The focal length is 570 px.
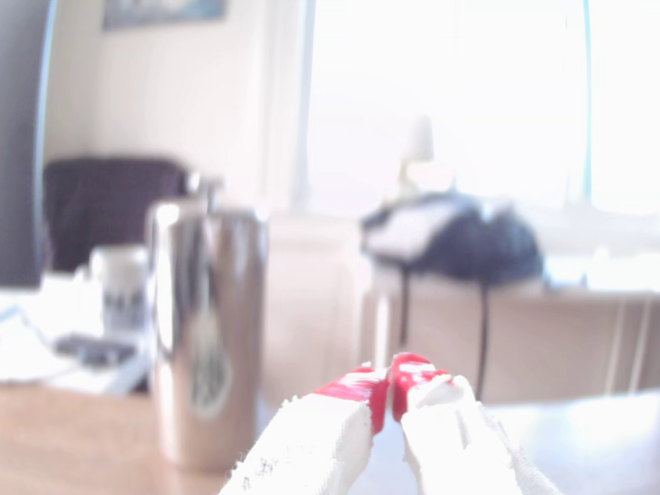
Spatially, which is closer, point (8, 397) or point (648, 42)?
point (8, 397)

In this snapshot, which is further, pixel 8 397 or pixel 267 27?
pixel 267 27

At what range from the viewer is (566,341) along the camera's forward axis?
184.9 centimetres

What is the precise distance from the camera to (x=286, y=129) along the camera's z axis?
1678 millimetres

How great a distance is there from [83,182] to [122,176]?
0.390ft

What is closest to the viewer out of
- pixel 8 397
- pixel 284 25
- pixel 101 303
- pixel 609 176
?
pixel 8 397

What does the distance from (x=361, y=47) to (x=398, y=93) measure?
0.634ft

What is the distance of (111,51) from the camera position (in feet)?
5.37

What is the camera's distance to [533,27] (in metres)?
1.71

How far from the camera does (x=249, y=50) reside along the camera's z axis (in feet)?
5.37

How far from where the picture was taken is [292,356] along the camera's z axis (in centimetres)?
169.7

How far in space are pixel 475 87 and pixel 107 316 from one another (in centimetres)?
139.0

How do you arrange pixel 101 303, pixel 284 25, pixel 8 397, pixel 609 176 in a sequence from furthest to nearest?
pixel 609 176, pixel 284 25, pixel 101 303, pixel 8 397

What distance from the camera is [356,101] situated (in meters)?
1.74

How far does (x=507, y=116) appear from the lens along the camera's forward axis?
176.3cm

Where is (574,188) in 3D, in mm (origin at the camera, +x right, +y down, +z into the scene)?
(847, -209, 1797)

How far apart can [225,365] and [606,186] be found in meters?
1.77

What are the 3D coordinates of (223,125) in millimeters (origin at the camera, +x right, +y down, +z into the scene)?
(-326, -374, 1676)

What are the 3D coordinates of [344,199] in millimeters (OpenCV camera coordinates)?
(47, -153, 1788)

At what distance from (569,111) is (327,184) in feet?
2.89

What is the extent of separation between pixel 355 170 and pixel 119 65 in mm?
857

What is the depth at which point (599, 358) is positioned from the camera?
72.99 inches

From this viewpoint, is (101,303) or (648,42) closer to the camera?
(101,303)
